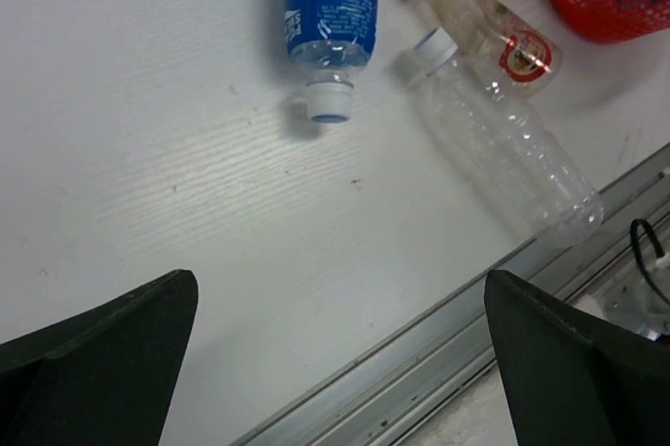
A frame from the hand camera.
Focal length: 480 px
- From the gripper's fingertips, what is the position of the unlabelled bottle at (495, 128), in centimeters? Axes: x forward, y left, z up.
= 23.5, -11.6, 9.5
